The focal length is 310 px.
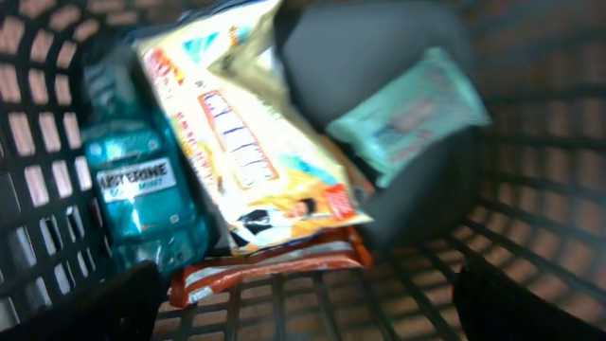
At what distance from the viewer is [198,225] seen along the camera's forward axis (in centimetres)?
27.3

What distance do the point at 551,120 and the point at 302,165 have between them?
191 millimetres

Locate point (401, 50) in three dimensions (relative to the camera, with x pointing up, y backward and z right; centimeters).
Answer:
(11.5, -29.3, 9.2)

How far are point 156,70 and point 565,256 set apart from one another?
33.3 cm

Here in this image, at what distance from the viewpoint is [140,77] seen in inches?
10.24

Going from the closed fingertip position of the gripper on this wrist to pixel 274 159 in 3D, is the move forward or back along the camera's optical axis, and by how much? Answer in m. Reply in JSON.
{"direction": "forward", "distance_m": 0.144}

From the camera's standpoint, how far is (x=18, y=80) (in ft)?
0.65

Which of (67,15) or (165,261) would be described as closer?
(67,15)

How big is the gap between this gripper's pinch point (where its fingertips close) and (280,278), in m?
0.19

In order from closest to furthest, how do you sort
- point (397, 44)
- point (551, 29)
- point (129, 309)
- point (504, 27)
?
1. point (129, 309)
2. point (551, 29)
3. point (504, 27)
4. point (397, 44)

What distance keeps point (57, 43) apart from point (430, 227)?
14.18 inches

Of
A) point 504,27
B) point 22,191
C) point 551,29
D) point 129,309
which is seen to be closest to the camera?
point 129,309

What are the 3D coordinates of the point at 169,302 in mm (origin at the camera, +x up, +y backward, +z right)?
(-112, -260, -116)

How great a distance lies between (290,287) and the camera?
0.26m

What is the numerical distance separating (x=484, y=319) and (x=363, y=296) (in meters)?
0.17

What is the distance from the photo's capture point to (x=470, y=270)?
3.47 inches

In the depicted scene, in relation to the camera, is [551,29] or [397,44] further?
[397,44]

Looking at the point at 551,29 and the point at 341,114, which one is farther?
the point at 341,114

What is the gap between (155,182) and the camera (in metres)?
0.25

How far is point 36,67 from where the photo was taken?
21.2 cm

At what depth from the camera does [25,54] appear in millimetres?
202

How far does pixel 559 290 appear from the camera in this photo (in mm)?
212

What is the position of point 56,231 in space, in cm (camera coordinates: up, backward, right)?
(-4.3, -21.5, -17.6)

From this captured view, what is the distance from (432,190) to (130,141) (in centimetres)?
28.2

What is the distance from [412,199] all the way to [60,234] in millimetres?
303

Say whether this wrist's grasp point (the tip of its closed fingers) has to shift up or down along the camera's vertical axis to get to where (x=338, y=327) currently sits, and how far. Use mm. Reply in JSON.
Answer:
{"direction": "down", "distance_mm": 77}

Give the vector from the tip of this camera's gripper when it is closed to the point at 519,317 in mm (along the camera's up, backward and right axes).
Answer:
(1, 27, 49)
